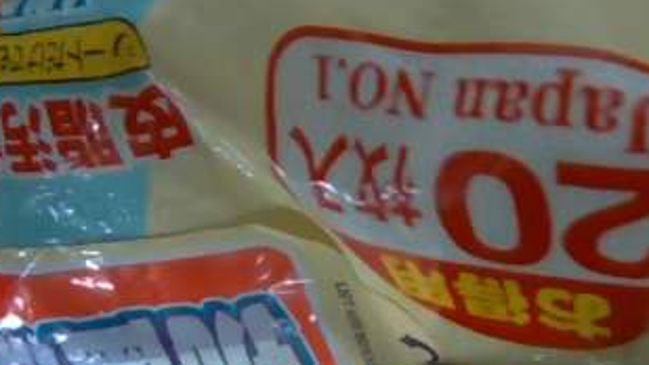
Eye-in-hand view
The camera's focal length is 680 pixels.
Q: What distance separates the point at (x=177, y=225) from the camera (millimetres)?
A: I'd say 89 mm.
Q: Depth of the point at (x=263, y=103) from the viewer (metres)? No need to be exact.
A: Roughly 0.08 m.
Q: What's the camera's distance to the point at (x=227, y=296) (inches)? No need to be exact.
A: Somewhere near 4 in.
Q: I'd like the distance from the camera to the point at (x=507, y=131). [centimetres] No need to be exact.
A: I'd say 7 cm.
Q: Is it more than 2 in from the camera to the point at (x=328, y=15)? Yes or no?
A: yes
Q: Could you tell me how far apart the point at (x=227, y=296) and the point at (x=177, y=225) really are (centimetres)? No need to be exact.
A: My estimate is 1 cm.
